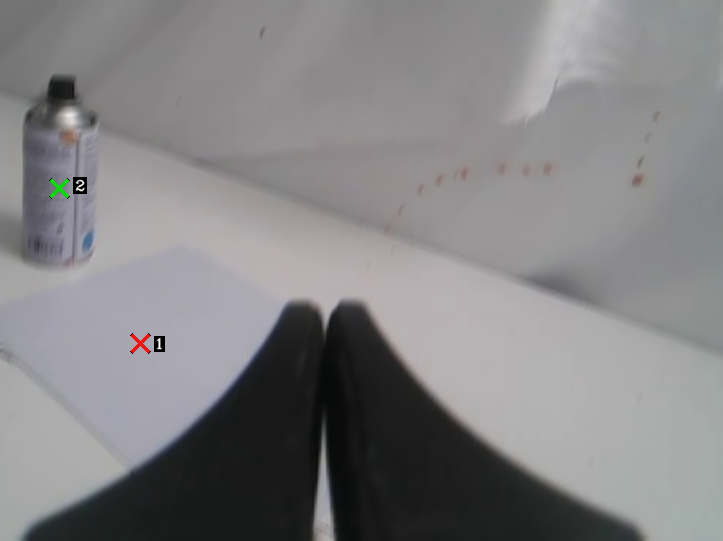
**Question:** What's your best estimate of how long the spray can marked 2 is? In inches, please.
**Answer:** The length of the spray can marked 2 is about 6.5 inches.

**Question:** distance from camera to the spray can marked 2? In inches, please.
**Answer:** The camera sees the spray can marked 2 at a depth of 23.6 inches.

